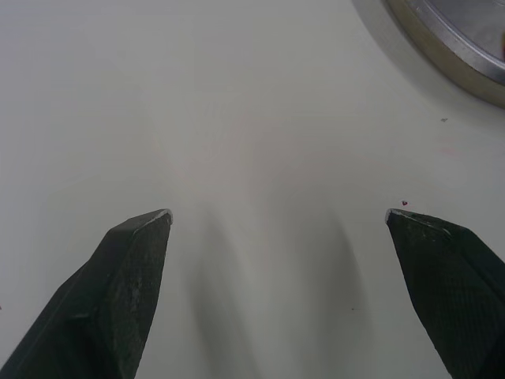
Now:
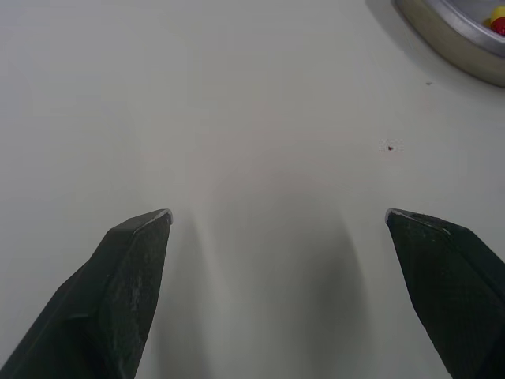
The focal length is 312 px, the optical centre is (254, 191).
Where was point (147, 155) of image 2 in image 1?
hidden
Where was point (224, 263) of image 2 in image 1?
[250, 341]
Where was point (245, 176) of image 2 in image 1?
[262, 248]
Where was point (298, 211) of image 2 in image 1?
[318, 281]
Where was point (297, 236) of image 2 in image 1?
[318, 308]
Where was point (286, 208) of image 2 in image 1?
[306, 280]
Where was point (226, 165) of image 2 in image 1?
[242, 238]
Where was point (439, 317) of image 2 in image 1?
on the gripper
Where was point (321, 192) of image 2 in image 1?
[340, 259]
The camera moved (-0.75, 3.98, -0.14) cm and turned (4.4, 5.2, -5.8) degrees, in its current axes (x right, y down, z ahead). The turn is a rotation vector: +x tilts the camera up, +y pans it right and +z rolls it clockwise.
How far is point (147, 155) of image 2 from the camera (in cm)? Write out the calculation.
In image 1: hidden, so can't triangulate
Depth ≈ 13.2 cm
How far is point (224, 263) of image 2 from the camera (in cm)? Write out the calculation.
In image 1: (250, 341)
Lens distortion: small
Corrected for the turn = (250, 341) rotated by (-4.4, -5.2, 5.8) degrees = (204, 370)
Shift in y = 370 - 263 = 107 px
Pixels from centre = 370 - 191 = 179 px
Depth = (focal length × move down - pixels from centre × move ahead) / shift = (312 × 3.98 - 179 × (-0.14)) / 107 = (1241.76 - (-25.06)) / 107 = 1266.82 / 107 = 11.8 cm
